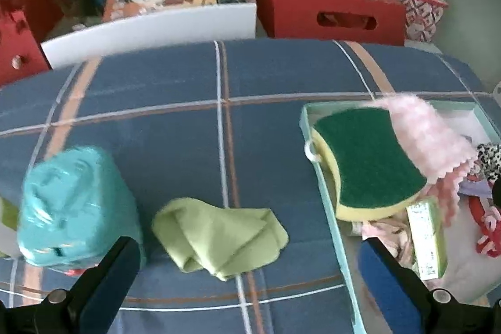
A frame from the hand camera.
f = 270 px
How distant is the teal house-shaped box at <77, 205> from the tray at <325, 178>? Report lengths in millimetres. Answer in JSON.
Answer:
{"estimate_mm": 187}
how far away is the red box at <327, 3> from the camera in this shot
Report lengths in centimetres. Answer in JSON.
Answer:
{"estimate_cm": 45.1}
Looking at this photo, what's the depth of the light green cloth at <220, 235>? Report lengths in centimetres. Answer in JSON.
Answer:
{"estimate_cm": 19.9}
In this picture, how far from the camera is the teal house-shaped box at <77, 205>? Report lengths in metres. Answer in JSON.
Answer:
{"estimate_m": 0.141}
